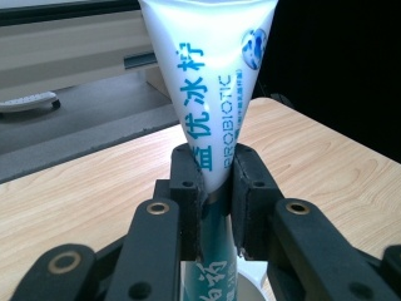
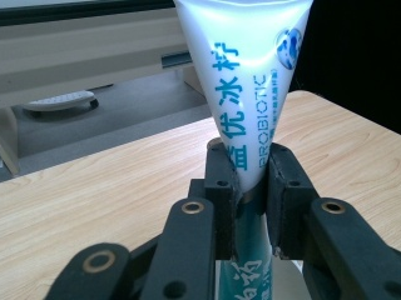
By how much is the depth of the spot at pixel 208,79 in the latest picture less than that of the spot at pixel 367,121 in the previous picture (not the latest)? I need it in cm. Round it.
90
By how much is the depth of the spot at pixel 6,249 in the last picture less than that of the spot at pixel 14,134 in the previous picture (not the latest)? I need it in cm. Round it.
123
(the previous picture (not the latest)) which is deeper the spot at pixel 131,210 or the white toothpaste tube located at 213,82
spot at pixel 131,210
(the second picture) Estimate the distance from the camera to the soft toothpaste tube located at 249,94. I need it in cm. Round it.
8
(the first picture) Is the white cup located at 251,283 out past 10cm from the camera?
Yep
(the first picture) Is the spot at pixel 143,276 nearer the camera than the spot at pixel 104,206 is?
Yep
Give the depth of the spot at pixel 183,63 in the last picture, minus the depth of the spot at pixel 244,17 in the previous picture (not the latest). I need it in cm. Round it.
140
